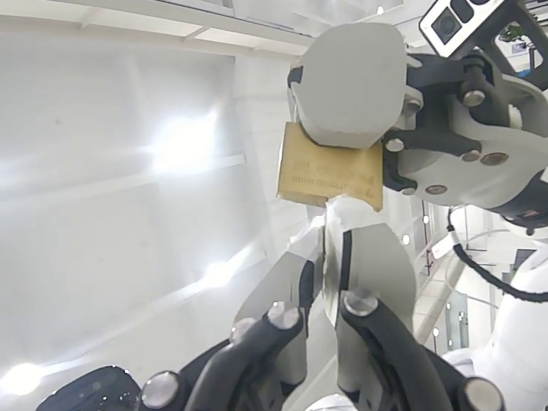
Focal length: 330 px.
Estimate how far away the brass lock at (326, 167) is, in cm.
14.7
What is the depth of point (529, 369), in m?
0.335
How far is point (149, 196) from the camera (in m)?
3.094
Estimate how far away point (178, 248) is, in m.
3.286
